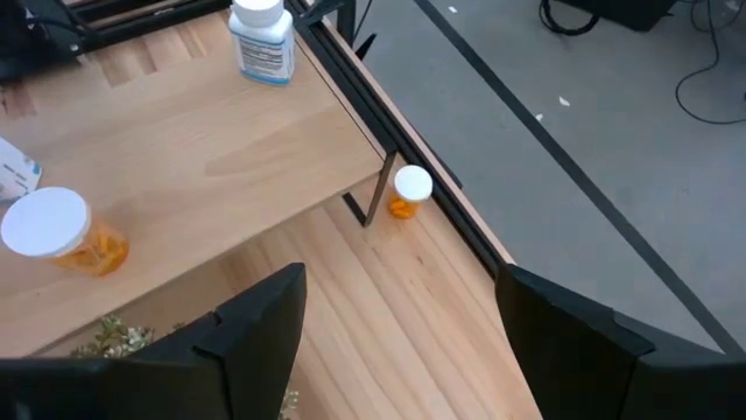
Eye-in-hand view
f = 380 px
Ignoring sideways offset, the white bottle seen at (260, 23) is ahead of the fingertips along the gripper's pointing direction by 0.261 meters.
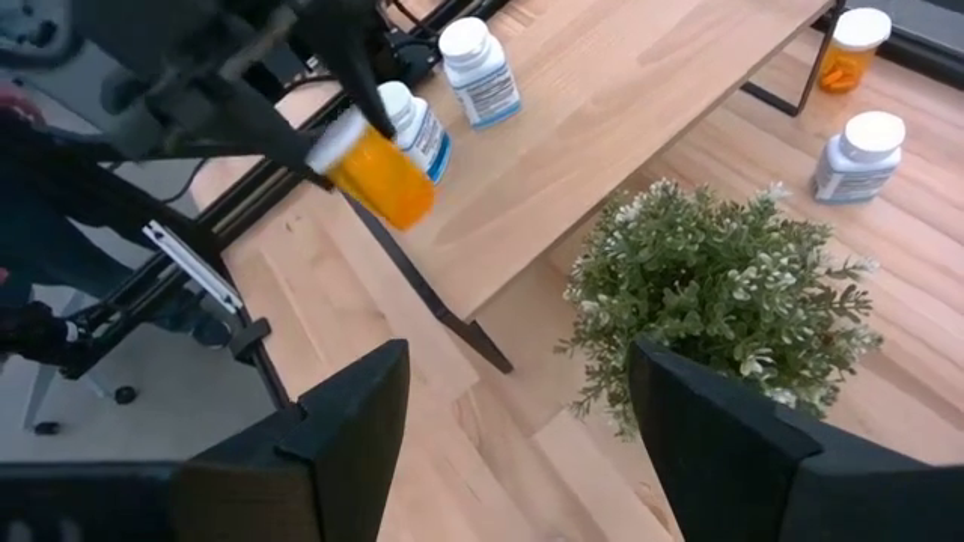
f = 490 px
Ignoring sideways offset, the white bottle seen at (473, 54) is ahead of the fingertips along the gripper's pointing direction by 0.322 meters.
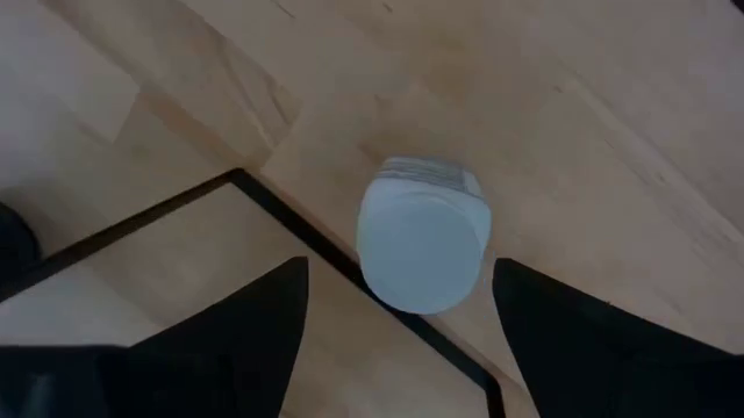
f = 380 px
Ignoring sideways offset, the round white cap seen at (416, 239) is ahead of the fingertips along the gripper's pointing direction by 0.022 meters.
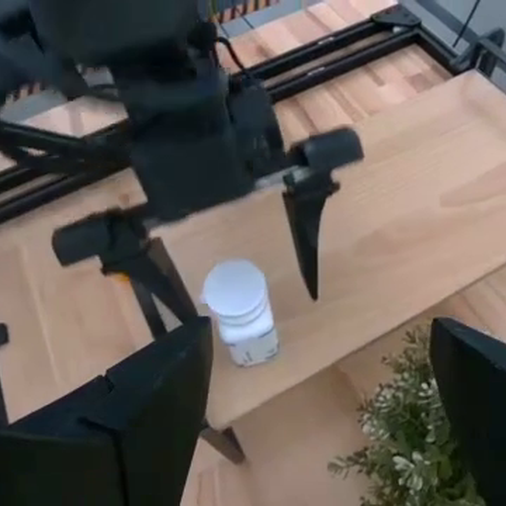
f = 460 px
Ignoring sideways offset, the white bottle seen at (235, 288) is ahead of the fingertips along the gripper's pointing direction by 0.165 meters.
